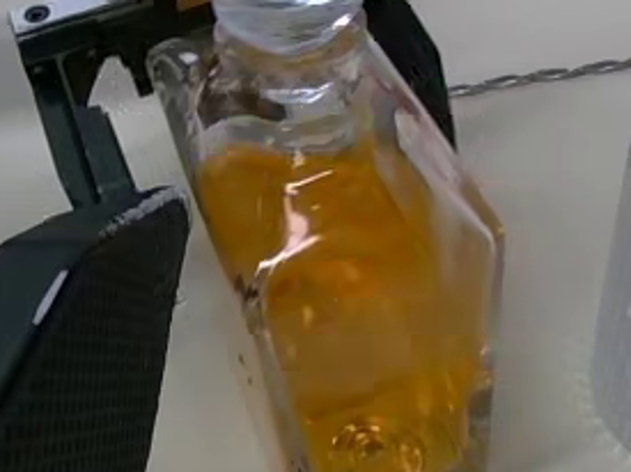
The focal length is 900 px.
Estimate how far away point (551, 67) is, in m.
0.372
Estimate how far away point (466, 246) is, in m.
0.183
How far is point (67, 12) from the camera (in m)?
0.216
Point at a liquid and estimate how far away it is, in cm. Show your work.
Pixel: (361, 276)
Edge pixels: (261, 348), (492, 265)
Span in pixels = √((492 - 261)² + (348 - 265)²) = 245 px
True span ≈ 5.0 cm
Distance from the camera = focal length × true span / span in pixels = 900 × 5.0 / 245 = 18.4 cm
